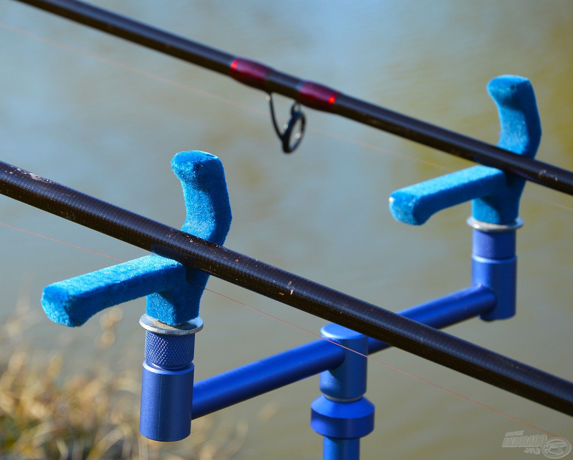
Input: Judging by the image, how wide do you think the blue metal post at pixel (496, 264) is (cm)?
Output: 2.1 cm.
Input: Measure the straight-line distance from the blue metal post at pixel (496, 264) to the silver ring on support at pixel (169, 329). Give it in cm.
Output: 18.9 cm.
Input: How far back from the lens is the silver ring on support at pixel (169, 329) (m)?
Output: 0.419 m.
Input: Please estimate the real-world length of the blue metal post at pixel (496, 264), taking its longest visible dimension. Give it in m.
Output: 0.044 m.
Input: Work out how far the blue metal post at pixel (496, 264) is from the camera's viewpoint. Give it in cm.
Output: 55.0 cm.
